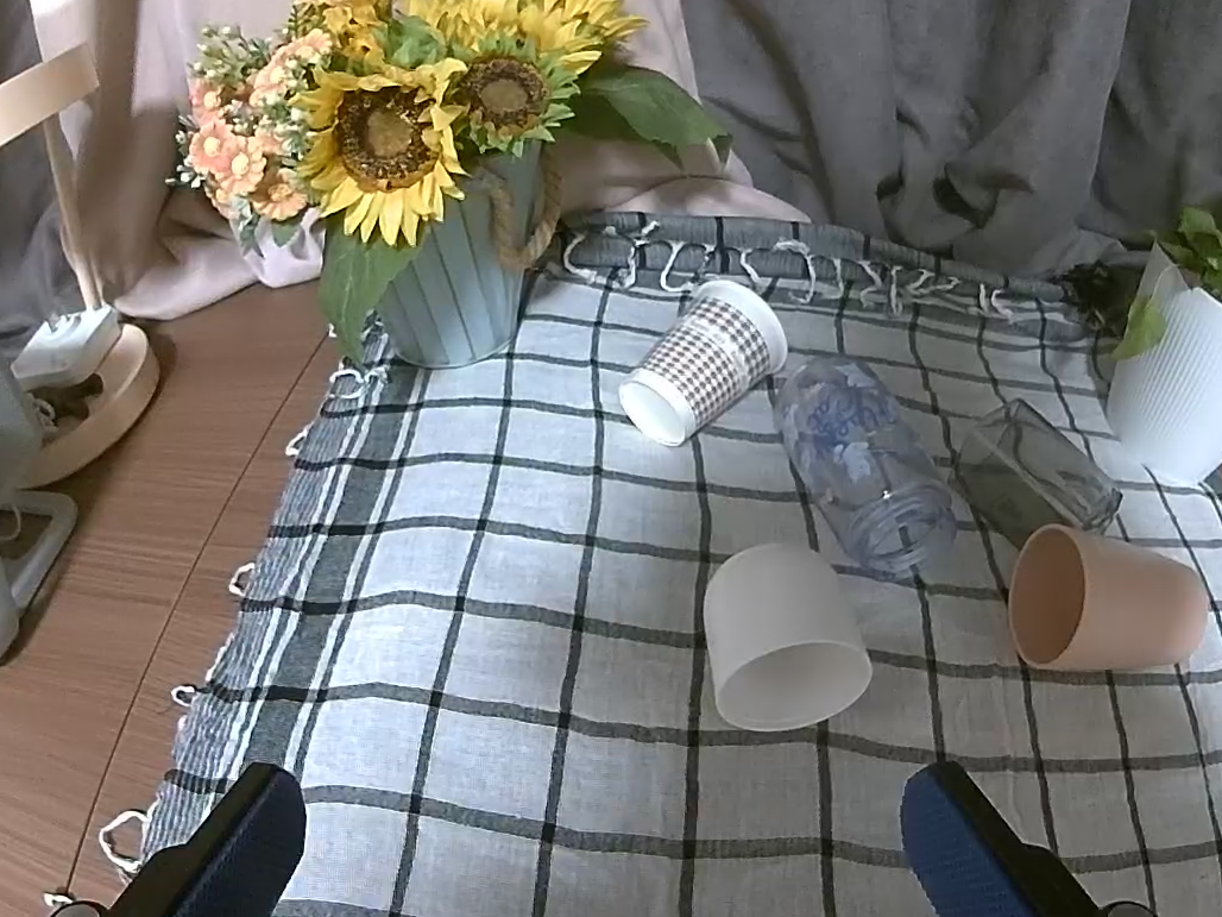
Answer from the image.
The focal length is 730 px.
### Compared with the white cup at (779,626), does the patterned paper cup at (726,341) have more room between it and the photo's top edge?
no

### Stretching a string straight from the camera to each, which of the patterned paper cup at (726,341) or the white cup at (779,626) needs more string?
the patterned paper cup

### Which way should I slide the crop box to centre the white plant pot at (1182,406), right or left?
right

